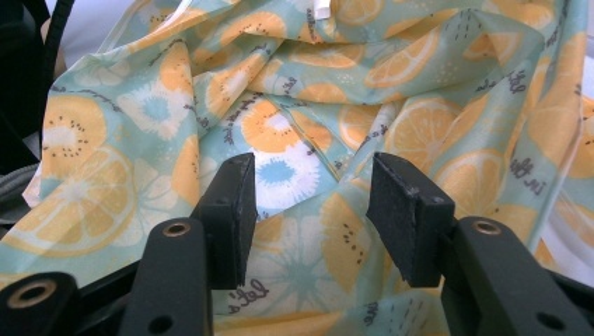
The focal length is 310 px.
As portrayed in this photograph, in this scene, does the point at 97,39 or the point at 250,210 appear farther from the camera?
the point at 97,39

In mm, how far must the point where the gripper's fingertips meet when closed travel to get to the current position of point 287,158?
63

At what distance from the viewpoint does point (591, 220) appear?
0.123 meters

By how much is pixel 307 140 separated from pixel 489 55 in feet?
0.322

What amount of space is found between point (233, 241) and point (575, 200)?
143 mm

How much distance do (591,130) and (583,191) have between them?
0.025 metres

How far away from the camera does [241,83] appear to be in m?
0.192

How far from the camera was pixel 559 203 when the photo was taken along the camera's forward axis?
0.129 meters

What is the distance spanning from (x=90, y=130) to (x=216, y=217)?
0.397ft

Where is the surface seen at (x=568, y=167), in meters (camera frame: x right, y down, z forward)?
(0.080, 0.000, 0.089)

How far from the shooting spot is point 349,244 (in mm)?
107

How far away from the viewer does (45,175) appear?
0.144 metres

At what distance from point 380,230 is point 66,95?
0.175 meters

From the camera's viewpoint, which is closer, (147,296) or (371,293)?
(147,296)

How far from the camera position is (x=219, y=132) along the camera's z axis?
189 millimetres

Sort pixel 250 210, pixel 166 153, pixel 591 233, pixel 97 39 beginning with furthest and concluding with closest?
pixel 97 39 → pixel 166 153 → pixel 591 233 → pixel 250 210

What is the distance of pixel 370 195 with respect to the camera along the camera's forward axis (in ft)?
0.329

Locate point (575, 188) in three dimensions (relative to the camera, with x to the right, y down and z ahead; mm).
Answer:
(118, 9, 128)

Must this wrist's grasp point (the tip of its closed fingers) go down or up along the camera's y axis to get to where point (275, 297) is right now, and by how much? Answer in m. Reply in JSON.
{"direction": "down", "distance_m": 0.035}

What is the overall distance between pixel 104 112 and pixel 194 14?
0.082 m

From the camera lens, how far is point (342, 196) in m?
0.105

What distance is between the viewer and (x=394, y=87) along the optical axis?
6.26 inches

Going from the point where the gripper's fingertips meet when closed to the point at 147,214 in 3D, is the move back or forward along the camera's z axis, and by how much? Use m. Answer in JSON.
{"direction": "forward", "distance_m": 0.025}

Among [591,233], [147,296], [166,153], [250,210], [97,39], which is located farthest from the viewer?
[97,39]

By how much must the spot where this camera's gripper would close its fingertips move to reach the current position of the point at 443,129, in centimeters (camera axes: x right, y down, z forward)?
(6.5, -2.6, 4.0)

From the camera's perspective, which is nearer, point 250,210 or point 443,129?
point 250,210

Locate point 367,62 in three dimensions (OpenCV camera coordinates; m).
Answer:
(0.044, -0.066, 0.189)
